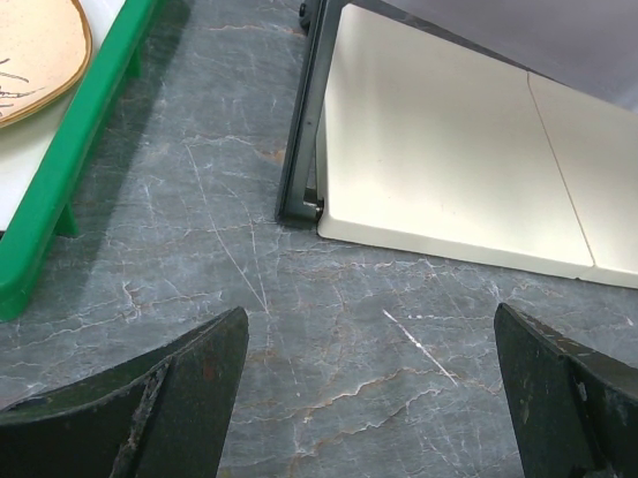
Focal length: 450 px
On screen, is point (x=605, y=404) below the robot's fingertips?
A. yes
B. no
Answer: A
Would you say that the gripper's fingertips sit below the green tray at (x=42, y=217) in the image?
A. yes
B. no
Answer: A
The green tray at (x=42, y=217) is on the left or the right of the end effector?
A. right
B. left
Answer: B
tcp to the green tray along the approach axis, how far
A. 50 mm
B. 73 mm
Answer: A
